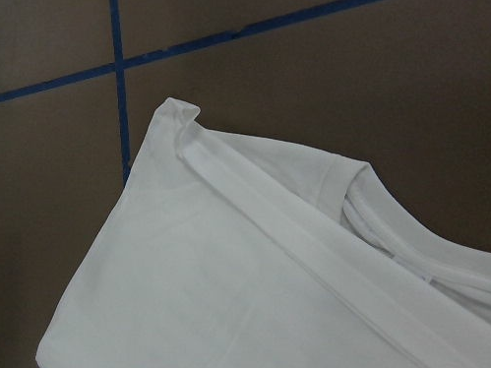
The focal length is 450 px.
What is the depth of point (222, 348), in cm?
39.7
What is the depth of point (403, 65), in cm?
35.8
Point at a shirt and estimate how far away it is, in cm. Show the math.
Location: (254, 275)
Edges: (88, 253), (489, 253)
Span in pixels = 489 - 88 = 401 px
Real span: about 34.7 cm
Depth = focal length * real span / span in pixels = 450 * 34.7 / 401 = 38.9 cm
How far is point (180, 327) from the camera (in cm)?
41.4
